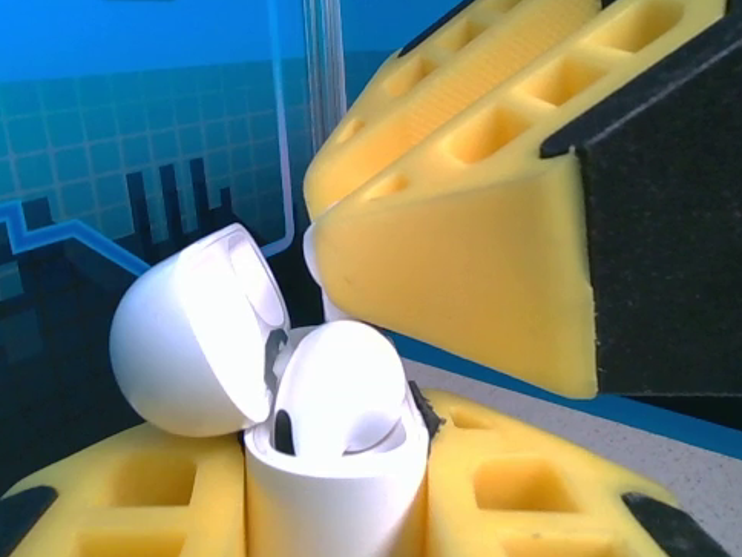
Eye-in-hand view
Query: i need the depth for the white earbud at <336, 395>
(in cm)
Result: Approximately 7.7 cm.
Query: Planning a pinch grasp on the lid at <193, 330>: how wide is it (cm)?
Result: The lid at <193, 330>: about 2.5 cm.
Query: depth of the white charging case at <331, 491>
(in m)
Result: About 0.066 m from the camera.
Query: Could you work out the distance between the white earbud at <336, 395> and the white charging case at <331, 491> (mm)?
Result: It's about 13 mm.
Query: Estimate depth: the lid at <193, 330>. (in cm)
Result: The camera is 7.2 cm from the lid at <193, 330>.
